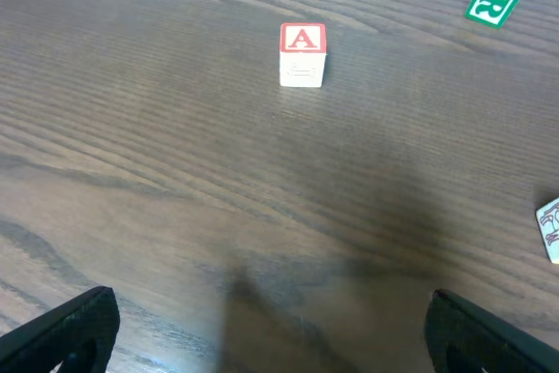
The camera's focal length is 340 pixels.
est. length of the block at pixel [301, 35]: 0.041 meters.
the block at pixel [301, 35] span across: 0.029 meters.
the block at pixel [301, 35] camera distance: 0.222 meters.
